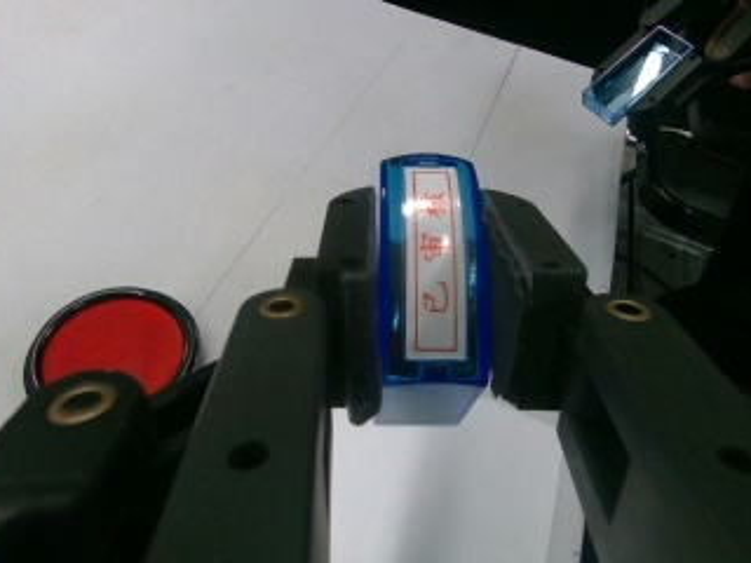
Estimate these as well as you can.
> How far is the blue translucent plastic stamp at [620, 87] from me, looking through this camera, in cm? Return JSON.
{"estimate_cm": 25.2}
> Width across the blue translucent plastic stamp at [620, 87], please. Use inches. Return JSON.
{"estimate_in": 0.8}
